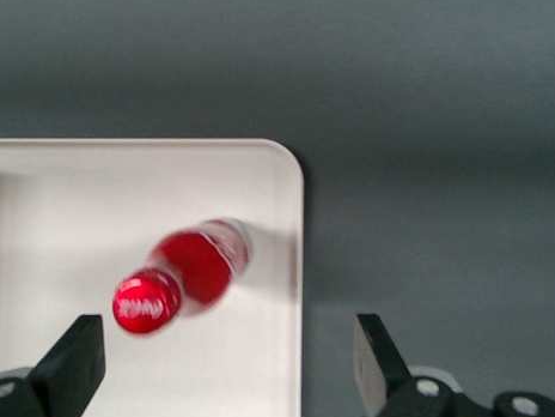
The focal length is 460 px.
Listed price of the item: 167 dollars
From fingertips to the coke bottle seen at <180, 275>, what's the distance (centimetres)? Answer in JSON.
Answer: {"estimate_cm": 8.0}
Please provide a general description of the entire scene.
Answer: A small bottle with a red cap and a red label lies inside a pale, shallow tray with a rounded corner. The tray occupies the left part of the view and is set against a plain dark grey background. Two dark gripper fingers extend into the view from the bottom edge.
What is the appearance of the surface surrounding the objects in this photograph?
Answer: The surrounding surface is plain and dark grey.
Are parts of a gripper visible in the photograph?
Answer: Yes, two gripper fingers are visible.
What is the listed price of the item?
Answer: 167 dollars
